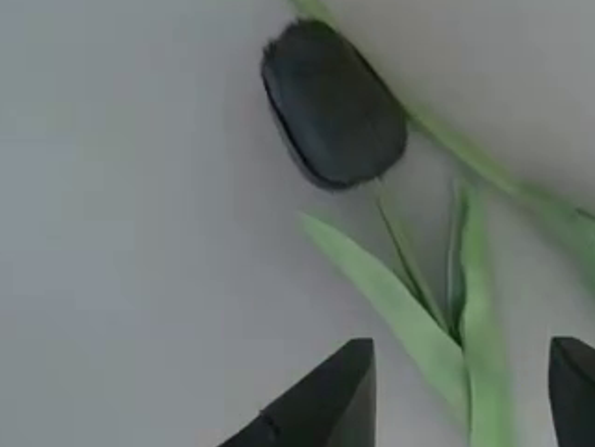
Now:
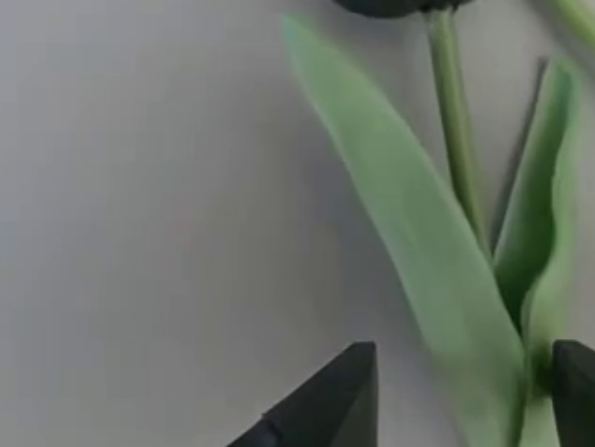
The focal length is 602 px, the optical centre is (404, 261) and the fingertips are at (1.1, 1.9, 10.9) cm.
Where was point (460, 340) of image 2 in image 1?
[431, 358]
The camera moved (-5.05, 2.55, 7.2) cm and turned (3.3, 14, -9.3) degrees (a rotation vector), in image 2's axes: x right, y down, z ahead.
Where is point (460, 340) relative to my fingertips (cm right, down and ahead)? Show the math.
In image 1: (431, 358)
Lens distortion: small
Corrected for the turn = (431, 358) rotated by (-3.3, -14, 9.3) degrees = (263, 388)
Disparity in x = 263 - 460 = -197 px
Pixels from centre = 263 - 404 = -141 px
Depth = (focal length * move right - pixels from centre * move ahead) / disparity = (602 * (-5.05) - (-141) * 7.2) / (-197) = (-3040.1 - (-1015.2)) / (-197) = -2024.9 / (-197) = 10.3 cm
Right of the camera = (x - centre x) * depth / focal length = (460 - 404) * 10.3 / 602 = 1.0 cm
Down from the camera = (y - centre y) * depth / focal length = (340 - 261) * 10.3 / 602 = 1.4 cm
Offset = (right, down, depth) - fingertips = (1.0, 1.4, 10.3) - (1.1, 1.9, 10.9) = (-0.1, -0.5, -0.6) cm
Between the fingers? yes
